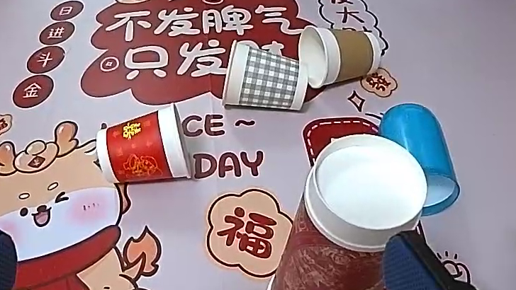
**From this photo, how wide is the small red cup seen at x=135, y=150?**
80 millimeters

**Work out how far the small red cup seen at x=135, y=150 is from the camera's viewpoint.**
390 millimeters

